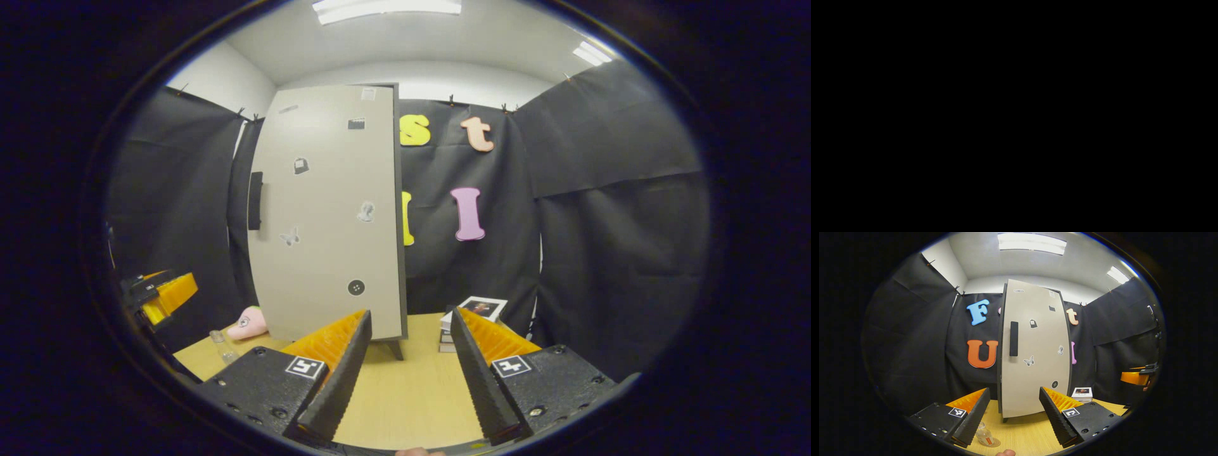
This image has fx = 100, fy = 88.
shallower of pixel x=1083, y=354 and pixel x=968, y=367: pixel x=968, y=367
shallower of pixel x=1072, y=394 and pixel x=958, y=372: pixel x=1072, y=394
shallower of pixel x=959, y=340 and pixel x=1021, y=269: pixel x=959, y=340
